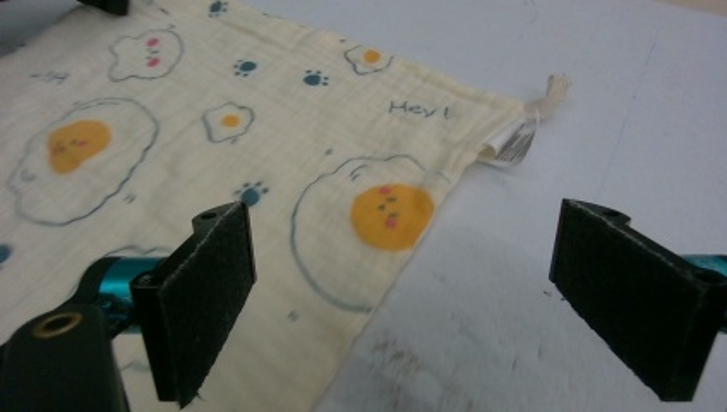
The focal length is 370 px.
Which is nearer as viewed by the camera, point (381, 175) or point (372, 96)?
point (381, 175)

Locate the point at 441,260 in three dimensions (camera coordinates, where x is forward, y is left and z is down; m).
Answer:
(0.153, -0.032, 0.022)

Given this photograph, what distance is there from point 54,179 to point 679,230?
0.961 feet

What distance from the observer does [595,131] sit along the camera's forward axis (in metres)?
0.187

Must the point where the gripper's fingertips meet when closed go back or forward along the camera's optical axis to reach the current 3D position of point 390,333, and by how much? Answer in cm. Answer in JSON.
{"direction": "forward", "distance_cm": 2.5}

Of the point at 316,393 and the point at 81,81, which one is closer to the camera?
the point at 316,393

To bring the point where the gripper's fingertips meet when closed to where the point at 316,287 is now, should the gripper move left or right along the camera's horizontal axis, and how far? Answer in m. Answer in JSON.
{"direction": "left", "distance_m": 0.028}

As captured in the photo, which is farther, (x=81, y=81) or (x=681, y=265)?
(x=81, y=81)

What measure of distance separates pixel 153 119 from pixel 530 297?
21.2 cm

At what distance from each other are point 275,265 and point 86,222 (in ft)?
0.313

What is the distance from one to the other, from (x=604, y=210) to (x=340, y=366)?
0.317 feet

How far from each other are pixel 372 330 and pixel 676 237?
0.429 feet

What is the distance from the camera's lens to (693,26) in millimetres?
230

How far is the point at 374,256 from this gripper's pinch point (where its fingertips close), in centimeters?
4.5

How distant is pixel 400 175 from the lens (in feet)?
0.583

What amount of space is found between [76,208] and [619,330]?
0.712 ft

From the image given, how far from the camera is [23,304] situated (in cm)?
15.1

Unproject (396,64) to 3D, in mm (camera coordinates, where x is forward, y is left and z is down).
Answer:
(225, -20, -85)

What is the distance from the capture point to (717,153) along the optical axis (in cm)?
17.5

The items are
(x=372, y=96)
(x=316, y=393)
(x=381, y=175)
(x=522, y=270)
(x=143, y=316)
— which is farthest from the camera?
(x=372, y=96)

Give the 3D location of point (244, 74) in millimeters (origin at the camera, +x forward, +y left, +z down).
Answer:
(227, 73, -80)

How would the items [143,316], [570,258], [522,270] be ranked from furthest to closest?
1. [522,270]
2. [570,258]
3. [143,316]

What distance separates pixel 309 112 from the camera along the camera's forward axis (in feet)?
0.675

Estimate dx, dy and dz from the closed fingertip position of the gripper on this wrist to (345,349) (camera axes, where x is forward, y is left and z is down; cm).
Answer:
(2.3, 1.5, 4.6)

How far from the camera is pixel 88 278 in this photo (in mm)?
74

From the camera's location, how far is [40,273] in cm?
15.9

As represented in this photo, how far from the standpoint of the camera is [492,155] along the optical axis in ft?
0.596
